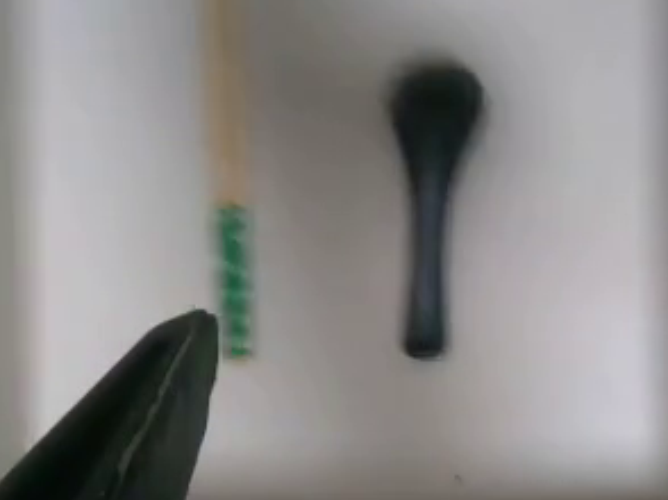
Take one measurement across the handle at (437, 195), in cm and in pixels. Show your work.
Physical size ≈ 14.5 cm
Edges: (437, 62), (437, 355)
Size in pixels = 355 − 62 = 293 px
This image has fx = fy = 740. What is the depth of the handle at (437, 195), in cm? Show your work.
Depth = focal length × physical size / size in pixels = 740 × 14.5 / 293 = 36.6 cm
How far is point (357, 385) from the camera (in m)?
0.371
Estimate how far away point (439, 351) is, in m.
0.365
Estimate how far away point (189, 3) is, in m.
0.365
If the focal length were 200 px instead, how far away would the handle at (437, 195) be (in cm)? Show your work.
Depth = focal length × physical size / size in pixels = 200 × 14.5 / 293 = 9.9 cm
